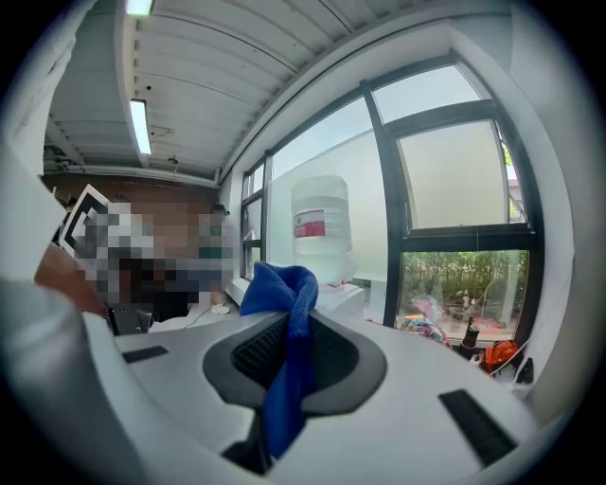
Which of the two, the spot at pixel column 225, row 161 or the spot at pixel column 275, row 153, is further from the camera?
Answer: My answer is the spot at pixel column 225, row 161.
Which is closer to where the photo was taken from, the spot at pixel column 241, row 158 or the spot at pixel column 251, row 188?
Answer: The spot at pixel column 241, row 158, it seems.
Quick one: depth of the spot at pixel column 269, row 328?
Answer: 0.08m.
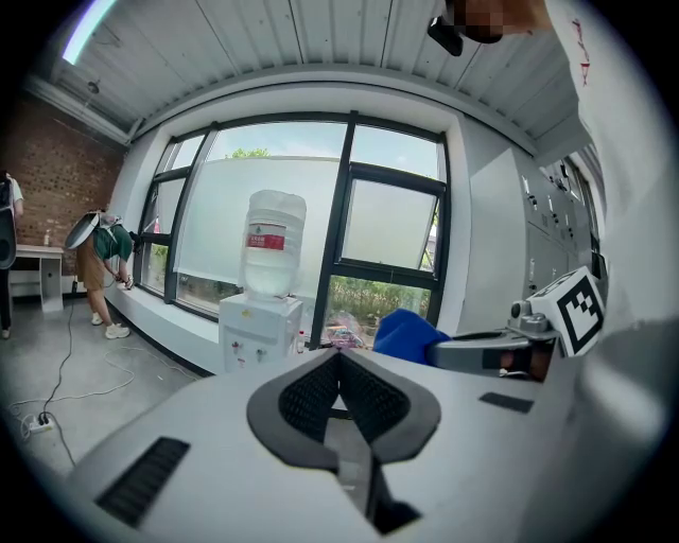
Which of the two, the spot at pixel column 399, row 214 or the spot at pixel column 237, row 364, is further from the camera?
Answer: My answer is the spot at pixel column 399, row 214.
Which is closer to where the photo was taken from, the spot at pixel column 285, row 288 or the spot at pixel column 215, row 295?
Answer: The spot at pixel column 285, row 288, it seems.
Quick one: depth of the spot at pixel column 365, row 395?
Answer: 0.07m.
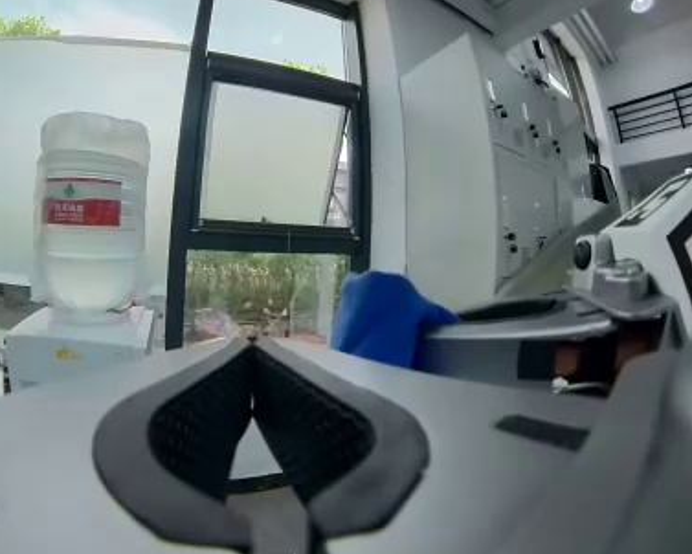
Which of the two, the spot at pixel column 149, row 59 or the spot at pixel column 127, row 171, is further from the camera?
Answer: My answer is the spot at pixel column 149, row 59.
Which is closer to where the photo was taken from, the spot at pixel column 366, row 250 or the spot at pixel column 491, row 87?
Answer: The spot at pixel column 491, row 87, it seems.
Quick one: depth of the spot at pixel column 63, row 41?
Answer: 0.51m.
